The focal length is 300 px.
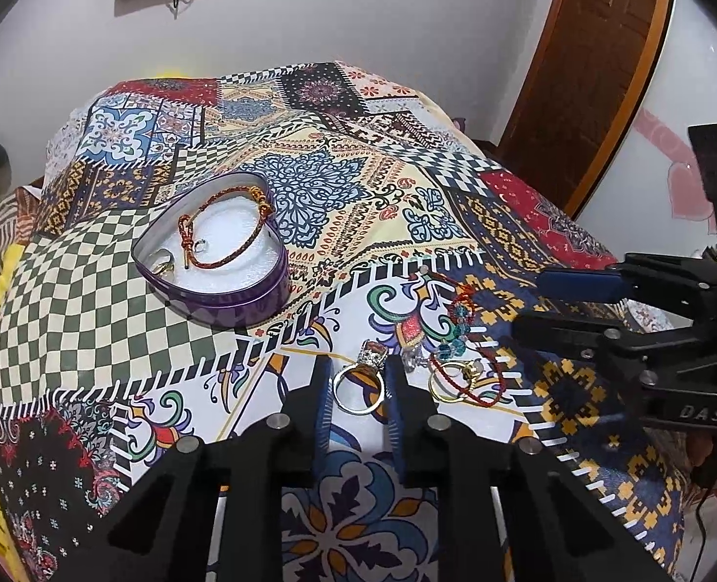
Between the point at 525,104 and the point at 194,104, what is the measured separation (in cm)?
201.6

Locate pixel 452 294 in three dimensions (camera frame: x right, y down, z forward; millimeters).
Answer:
(51, 2, 158)

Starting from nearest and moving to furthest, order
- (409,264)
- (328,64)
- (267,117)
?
(409,264) → (267,117) → (328,64)

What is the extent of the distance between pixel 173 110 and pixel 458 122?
1441 millimetres

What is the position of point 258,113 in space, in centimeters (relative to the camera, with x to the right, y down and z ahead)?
(-19.1, -33.7, 47.5)

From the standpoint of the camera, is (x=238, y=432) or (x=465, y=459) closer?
(x=465, y=459)

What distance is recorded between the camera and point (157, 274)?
14.7 centimetres

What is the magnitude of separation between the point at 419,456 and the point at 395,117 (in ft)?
1.94

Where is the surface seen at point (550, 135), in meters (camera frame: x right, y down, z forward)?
(1.215, -0.987, 1.428)

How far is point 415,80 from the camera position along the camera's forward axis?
4.346ft

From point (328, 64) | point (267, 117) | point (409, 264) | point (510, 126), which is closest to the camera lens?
point (409, 264)

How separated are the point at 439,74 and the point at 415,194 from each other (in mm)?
1674

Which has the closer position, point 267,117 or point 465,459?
point 465,459

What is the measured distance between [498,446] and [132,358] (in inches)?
7.49

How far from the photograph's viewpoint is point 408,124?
50.5 cm

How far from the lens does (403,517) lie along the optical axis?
0.08m

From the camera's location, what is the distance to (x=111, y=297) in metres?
0.16

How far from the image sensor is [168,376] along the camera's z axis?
0.463 feet

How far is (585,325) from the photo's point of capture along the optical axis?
0.10m

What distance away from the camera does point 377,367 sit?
0.12 metres

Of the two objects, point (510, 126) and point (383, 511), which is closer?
point (383, 511)

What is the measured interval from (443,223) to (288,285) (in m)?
0.11

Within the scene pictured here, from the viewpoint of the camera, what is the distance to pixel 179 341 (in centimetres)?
15.3
